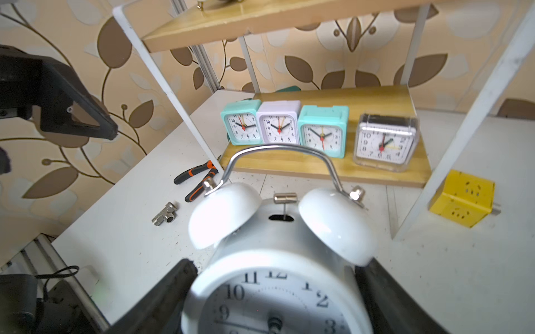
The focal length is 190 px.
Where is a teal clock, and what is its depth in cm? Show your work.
Pixel: (322, 123)
Edge pixels: (297, 127), (346, 132)
Size in the image = √((346 - 297)² + (132 - 127)²) = 49 px
Actual size ≈ 5.8 cm
Distance = focal length · actual size / size in the image = 190 · 5.8 / 49 = 22.5 cm
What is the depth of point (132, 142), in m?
0.65
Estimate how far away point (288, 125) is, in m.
0.26
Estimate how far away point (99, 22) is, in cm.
52.9
